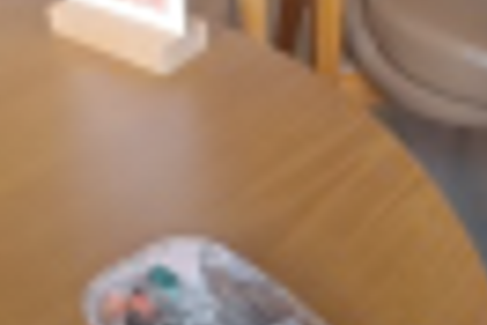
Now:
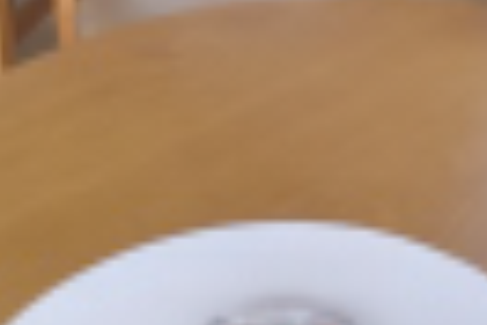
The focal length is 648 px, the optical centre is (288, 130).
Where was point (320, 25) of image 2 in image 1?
out of view
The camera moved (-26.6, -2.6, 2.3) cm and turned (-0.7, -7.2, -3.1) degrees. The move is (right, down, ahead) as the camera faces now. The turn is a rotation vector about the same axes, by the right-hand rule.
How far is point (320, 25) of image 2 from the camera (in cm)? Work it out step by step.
Same point in image 1: out of view, so can't triangulate
Estimated depth ≈ 43.4 cm
